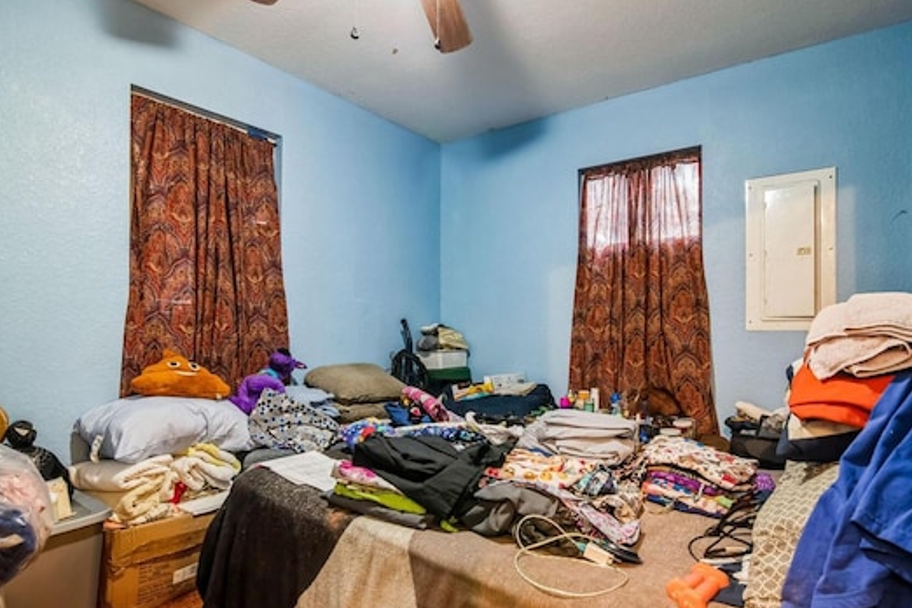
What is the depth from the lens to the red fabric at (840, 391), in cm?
109.0
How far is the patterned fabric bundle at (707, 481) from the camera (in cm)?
161.2
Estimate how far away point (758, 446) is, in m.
2.225
